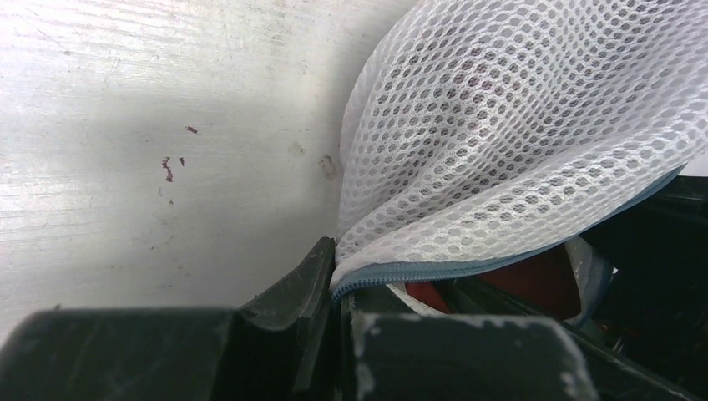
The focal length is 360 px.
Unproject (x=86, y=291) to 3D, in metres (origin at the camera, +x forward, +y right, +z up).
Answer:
(0.123, -0.092, -0.030)

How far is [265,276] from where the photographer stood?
156mm

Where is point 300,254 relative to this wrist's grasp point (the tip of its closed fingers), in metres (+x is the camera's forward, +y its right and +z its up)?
(0.013, -0.018, -0.005)

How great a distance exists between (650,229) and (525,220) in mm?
113

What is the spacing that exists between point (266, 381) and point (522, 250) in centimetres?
7.3

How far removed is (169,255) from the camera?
13.4 cm

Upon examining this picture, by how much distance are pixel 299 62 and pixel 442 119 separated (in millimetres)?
62

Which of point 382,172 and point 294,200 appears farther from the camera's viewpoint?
point 294,200

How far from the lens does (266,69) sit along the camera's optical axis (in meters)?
0.133

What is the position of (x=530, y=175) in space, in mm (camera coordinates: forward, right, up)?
(96, 47, 8)

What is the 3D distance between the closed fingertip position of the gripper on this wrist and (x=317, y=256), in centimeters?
3.2

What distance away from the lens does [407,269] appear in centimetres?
9.1

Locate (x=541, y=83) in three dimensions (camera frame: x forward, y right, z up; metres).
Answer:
(0.106, 0.056, 0.036)

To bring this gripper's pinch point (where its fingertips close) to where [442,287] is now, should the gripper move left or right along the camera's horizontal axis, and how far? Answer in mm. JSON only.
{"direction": "right", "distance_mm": 31}

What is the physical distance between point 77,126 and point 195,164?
3.6 centimetres

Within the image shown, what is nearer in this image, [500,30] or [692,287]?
[500,30]

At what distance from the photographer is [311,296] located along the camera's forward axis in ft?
0.279

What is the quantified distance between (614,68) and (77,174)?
0.169 metres

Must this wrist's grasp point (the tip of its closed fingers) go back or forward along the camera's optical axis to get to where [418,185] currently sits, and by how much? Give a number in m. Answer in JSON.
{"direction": "back", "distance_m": 0.044}

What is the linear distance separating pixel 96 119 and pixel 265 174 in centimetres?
5.8

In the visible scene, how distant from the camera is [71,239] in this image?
0.383ft

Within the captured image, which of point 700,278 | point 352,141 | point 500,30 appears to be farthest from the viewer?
point 700,278

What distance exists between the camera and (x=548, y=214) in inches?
3.61

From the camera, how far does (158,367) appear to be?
0.099 ft

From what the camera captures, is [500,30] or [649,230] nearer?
[500,30]

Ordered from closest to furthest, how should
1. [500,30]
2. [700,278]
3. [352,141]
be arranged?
[500,30] → [352,141] → [700,278]

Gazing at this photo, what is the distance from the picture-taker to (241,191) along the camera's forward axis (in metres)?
0.141
